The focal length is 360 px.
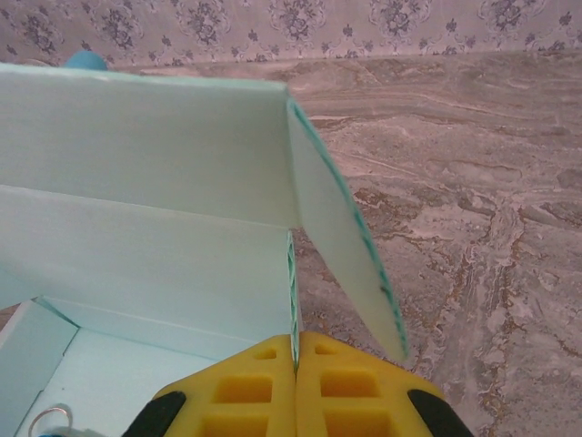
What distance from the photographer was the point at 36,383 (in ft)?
0.632

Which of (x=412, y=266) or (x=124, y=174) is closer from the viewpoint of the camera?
(x=124, y=174)

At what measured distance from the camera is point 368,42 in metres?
0.422

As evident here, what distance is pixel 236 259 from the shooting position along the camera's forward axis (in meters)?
0.106

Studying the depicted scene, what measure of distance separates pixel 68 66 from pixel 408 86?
1.176 feet

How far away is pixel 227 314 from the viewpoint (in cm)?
14.3

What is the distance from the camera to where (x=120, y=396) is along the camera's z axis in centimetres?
19.1

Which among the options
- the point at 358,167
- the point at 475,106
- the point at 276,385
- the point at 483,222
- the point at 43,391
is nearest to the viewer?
the point at 276,385

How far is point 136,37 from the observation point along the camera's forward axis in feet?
1.484

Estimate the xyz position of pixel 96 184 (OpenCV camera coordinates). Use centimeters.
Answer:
(-5.2, -0.9, 9.4)

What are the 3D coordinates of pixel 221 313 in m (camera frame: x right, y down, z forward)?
(-0.029, 0.038, 0.144)

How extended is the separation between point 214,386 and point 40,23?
22.40 inches

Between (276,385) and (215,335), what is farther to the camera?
(215,335)

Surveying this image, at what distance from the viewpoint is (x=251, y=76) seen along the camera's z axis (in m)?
0.402

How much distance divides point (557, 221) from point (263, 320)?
22.0cm

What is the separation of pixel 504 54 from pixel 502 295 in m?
0.293

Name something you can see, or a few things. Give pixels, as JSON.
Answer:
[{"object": "upright wall", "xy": [145, 246]}]

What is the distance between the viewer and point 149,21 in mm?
435
